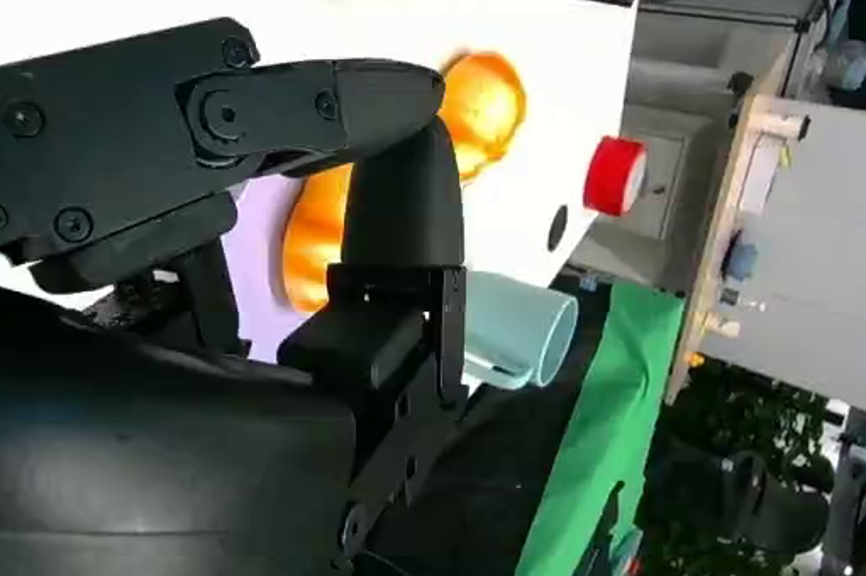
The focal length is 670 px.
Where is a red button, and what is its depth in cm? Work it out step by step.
Location: (614, 175)
Opposite edges: (606, 213), (623, 137)
Span in pixels = sqrt((623 - 606)^2 + (213 - 137)^2) = 78 px
Physical span: about 9.4 cm
Distance from the camera = focal length * physical span / span in pixels = 670 * 9.4 / 78 = 80.7 cm
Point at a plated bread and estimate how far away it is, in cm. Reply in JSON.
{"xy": [314, 243], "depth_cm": 33.0}
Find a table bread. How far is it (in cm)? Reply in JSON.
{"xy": [482, 107], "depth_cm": 43.0}
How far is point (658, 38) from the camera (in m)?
2.32
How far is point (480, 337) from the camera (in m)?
0.52
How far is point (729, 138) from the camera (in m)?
2.07
